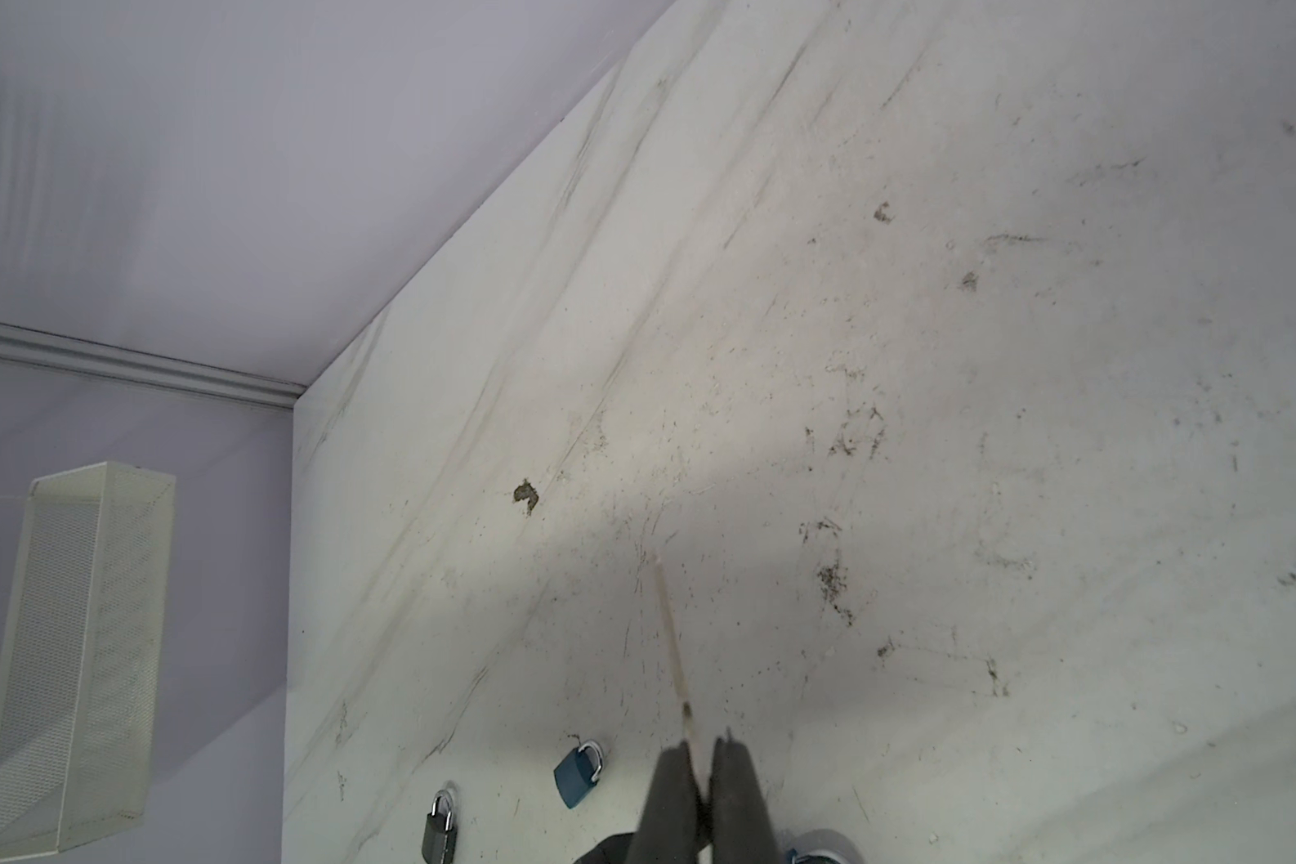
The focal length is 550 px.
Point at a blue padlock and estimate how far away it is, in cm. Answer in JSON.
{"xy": [579, 769], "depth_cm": 33.9}
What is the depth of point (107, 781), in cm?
50.2
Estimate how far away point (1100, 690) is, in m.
0.197
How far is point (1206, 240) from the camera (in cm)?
19.3
